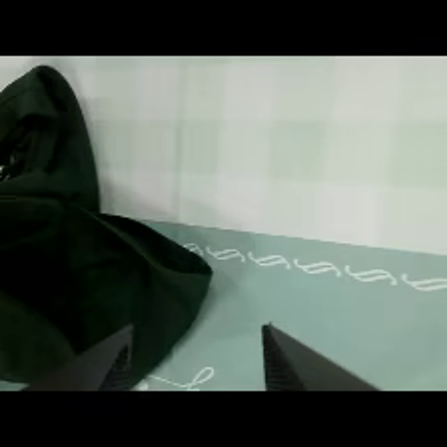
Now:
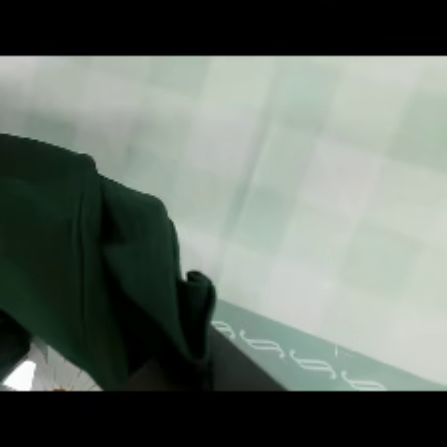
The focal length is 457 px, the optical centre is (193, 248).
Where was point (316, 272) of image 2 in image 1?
[248, 173]
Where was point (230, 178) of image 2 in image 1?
[166, 116]
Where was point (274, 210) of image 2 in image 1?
[204, 131]
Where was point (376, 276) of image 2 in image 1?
[296, 160]
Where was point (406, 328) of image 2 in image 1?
[334, 200]
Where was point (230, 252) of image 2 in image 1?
[180, 177]
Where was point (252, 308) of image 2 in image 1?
[207, 220]
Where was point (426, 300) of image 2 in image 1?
[343, 169]
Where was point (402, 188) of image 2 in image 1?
[296, 77]
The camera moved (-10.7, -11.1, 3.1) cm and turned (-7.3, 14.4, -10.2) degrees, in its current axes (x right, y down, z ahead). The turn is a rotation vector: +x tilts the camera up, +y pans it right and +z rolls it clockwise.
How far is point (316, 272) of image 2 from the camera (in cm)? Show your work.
Same point in image 1: (248, 173)
Lens distortion: small
Without the rotation = (248, 173) rotated by (7.3, -14.4, 10.2) degrees = (151, 113)
Shift in x = 151 - 316 = -165 px
Pixels from centre = 151 - 193 = -42 px
Depth = (focal length · move right - pixels from centre · move ahead) / shift = (457 · (-10.7) - (-42) · 3.1) / (-165) = (-4889.9 - (-130.2)) / (-165) = -4759.7 / (-165) = 28.8 cm
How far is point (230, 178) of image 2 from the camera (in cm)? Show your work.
Same point in image 1: (166, 116)
Lens distortion: small
Without the rotation = (166, 116) rotated by (7.3, -14.4, 10.2) degrees = (75, 29)
Shift in x = 75 - 230 = -155 px
Pixels from centre = 75 - 193 = -118 px
Depth = (focal length · move right - pixels from centre · move ahead) / shift = (457 · (-10.7) - (-118) · 3.1) / (-155) = (-4889.9 - (-365.8)) / (-155) = -4524.1 / (-155) = 29.2 cm
